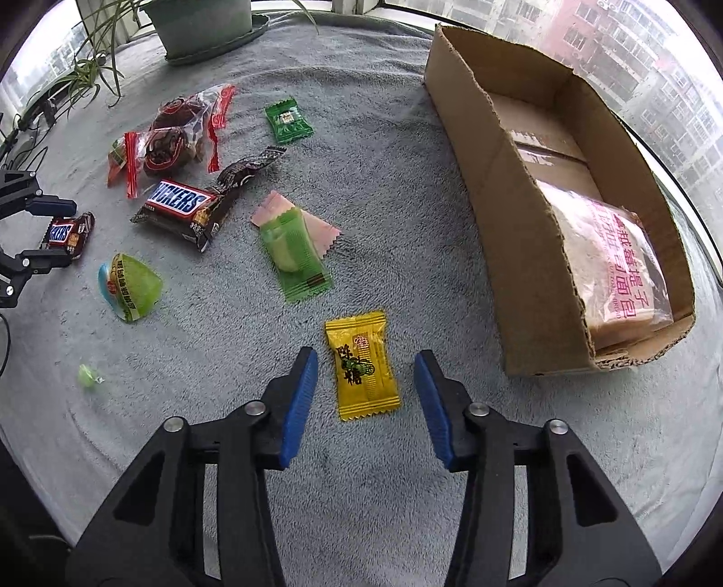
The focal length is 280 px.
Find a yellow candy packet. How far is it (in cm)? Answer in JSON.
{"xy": [365, 379], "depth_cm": 11.6}
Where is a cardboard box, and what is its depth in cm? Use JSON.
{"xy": [520, 121], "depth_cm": 18.8}
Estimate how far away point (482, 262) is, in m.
0.14
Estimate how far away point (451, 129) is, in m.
0.16
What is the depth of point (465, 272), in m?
0.14
